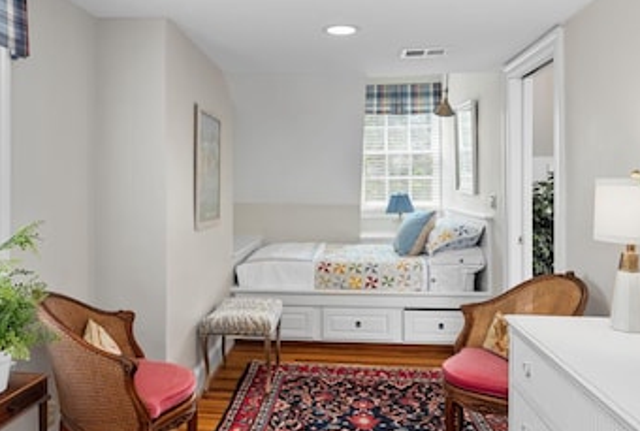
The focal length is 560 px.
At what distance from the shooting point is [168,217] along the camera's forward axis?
3.04 meters

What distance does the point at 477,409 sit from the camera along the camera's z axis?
8.68 feet

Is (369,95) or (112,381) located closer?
(112,381)

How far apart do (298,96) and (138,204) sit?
2.53m

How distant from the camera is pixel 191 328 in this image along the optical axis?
359 centimetres

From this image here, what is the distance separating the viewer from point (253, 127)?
539 cm

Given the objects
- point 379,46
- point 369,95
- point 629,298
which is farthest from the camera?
point 369,95

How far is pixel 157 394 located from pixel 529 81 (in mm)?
3439

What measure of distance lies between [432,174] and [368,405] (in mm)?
3798

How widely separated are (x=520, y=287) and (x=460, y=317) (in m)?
1.66

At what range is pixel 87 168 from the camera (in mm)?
2911

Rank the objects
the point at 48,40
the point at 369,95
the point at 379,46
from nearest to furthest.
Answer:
1. the point at 48,40
2. the point at 379,46
3. the point at 369,95

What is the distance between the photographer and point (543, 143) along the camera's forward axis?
516 centimetres

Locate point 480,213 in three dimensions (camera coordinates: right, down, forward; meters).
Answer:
(1.43, -0.03, 5.16)

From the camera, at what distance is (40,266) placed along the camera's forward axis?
2462 millimetres

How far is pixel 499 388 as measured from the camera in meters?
2.59

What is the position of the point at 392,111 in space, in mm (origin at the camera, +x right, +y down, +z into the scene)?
(821, -1213, 6548)

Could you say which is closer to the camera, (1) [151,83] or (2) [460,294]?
(1) [151,83]

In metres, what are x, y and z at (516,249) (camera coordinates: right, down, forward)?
(1.44, 0.24, 4.30)

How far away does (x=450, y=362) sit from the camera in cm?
284

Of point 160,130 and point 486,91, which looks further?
point 486,91

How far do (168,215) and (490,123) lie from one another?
3041mm

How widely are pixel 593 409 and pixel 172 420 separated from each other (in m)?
1.62
